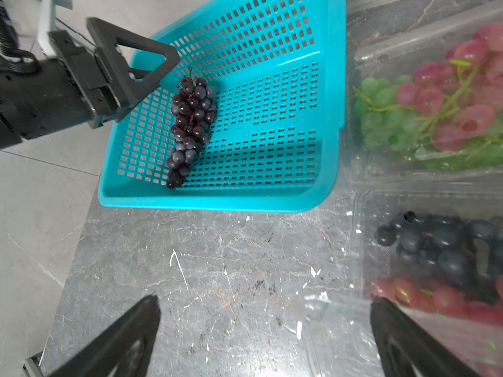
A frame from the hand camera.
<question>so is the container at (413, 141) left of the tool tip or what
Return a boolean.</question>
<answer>false</answer>
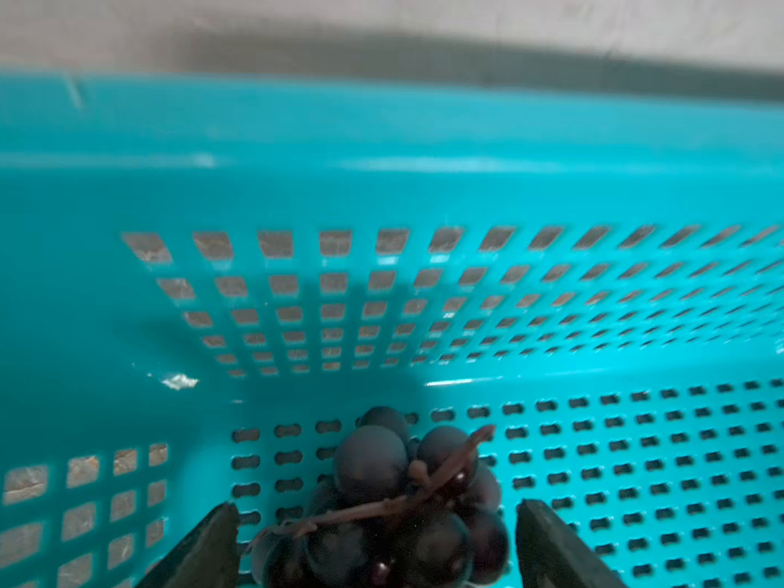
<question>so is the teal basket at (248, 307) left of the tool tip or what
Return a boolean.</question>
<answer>true</answer>
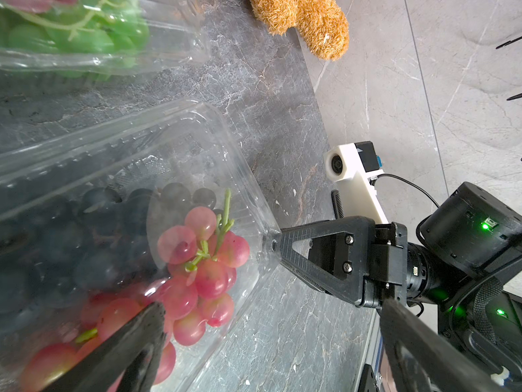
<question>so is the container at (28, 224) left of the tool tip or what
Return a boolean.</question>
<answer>true</answer>
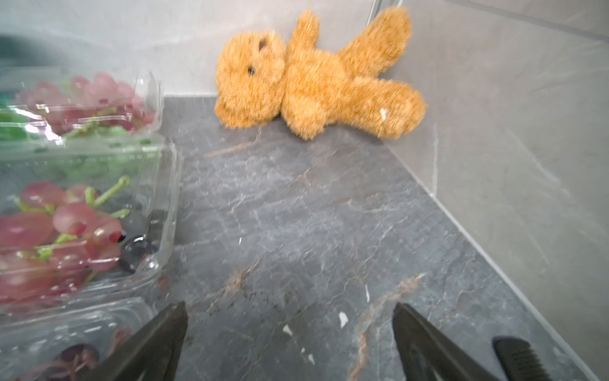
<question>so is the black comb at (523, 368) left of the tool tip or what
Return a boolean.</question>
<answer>false</answer>
